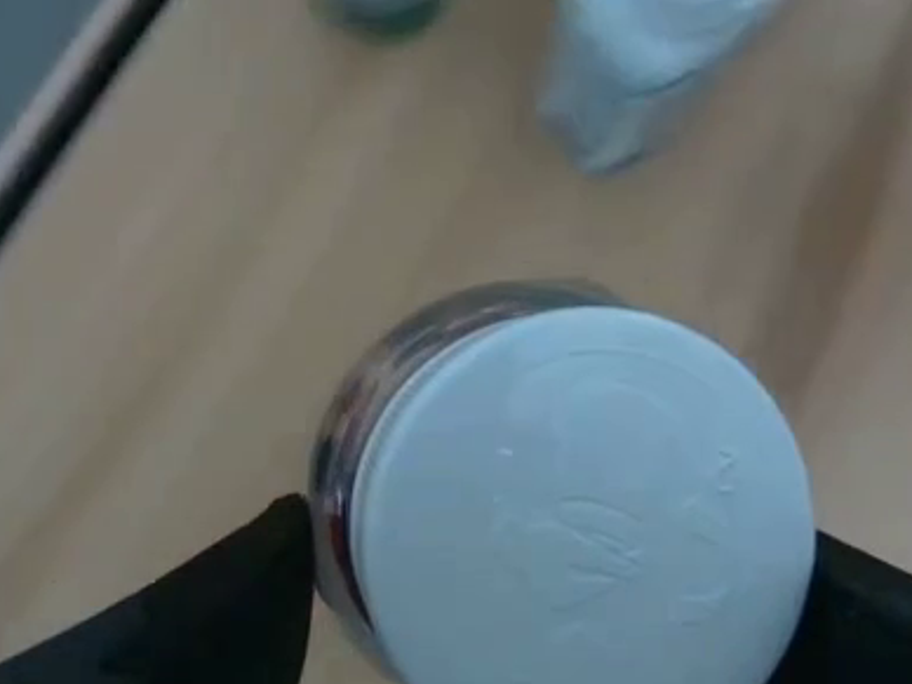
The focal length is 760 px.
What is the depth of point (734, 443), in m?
0.08
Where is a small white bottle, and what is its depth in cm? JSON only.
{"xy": [647, 31], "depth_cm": 18.4}
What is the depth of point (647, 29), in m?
0.18
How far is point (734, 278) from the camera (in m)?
0.30
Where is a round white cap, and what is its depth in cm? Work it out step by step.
Position in the image: (584, 534)
Edges: (370, 609), (806, 473)
Span in pixels = √((806 - 370)² + (609 - 473)²) = 457 px
Real span ≈ 4.7 cm
Distance from the camera = focal length × real span / span in pixels = 760 × 4.7 / 457 = 7.8 cm
